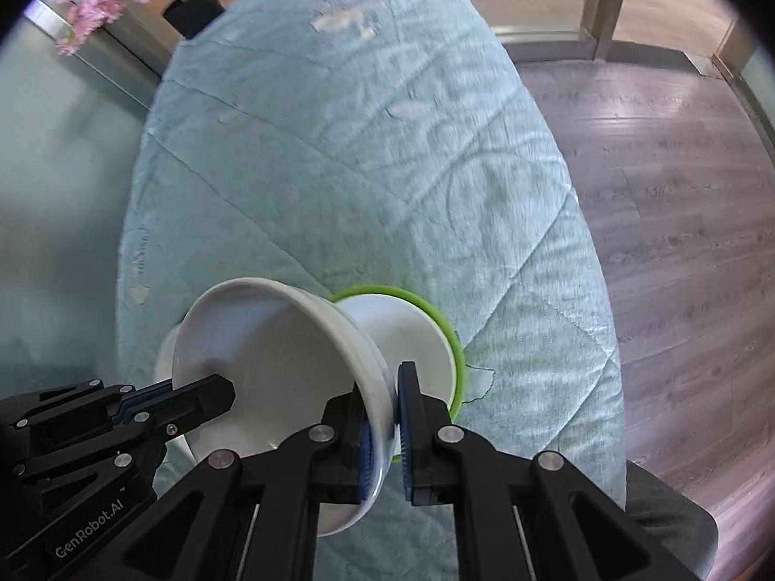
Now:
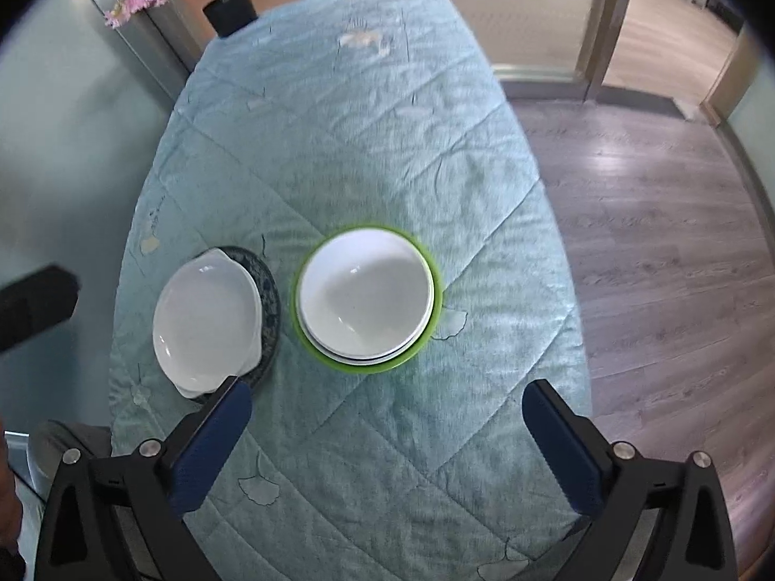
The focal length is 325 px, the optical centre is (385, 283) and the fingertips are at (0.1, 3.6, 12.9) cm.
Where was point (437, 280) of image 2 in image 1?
[458, 350]
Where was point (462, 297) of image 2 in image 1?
[488, 354]
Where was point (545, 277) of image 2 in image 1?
[583, 320]
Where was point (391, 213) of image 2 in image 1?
[397, 250]
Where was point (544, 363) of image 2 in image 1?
[579, 419]
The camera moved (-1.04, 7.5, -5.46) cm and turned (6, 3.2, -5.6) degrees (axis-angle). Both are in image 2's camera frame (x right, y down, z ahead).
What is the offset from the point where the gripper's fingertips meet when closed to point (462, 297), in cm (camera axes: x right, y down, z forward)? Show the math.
Match in image 1: (488, 354)
Lens distortion: small
Without the rotation = (488, 354) rotated by (-6, -3.2, 5.6) degrees = (462, 398)
Shift in y = 398 − 297 = 101 px
Pixels from centre = 398 − 283 = 115 px
Depth = (focal length × move down − pixels from centre × move ahead) / shift = (325 × 7.5 − 115 × (-5.46)) / 101 = (2437.5 − (-627.9)) / 101 = 3065.4 / 101 = 30.4 cm
Right of the camera ≈ 7.4 cm
Down from the camera ≈ 1.4 cm
From the fingertips = (right, down, depth) − fingertips = (7.4, 1.4, 30.4) − (0.1, 3.6, 12.9) = (7.3, -2.2, 17.5) cm
Between the fingers? no
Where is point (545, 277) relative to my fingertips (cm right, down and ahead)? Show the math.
Match in image 1: (583, 320)
Lens distortion: too large to triangulate
Depth by eye ≈ 28.7 cm
Right of the camera ≈ 15.5 cm
Down from the camera ≈ -0.6 cm
From the fingertips = (right, down, depth) − fingertips = (15.5, -0.6, 28.7) − (0.1, 3.6, 12.9) = (15.4, -4.2, 15.8) cm
Between the fingers? no
